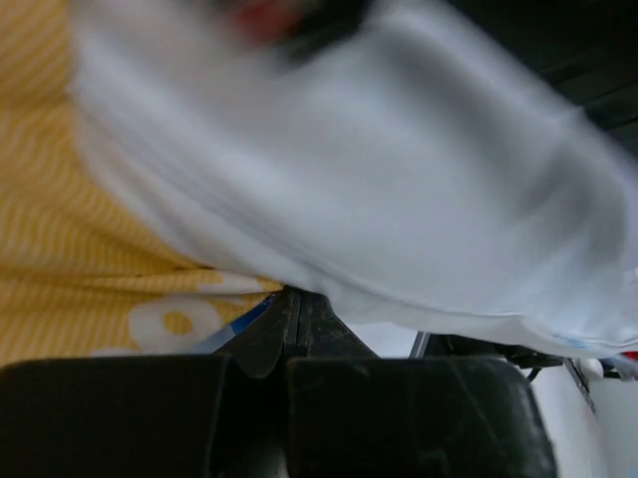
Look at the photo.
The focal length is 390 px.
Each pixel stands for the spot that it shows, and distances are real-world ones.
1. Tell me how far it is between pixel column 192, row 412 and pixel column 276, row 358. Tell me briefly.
They're about 1.8 inches apart.
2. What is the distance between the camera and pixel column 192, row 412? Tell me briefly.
Roughly 1.3 inches from the viewpoint.
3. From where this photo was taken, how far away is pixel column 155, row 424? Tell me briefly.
The camera is 1.2 inches from pixel column 155, row 424.
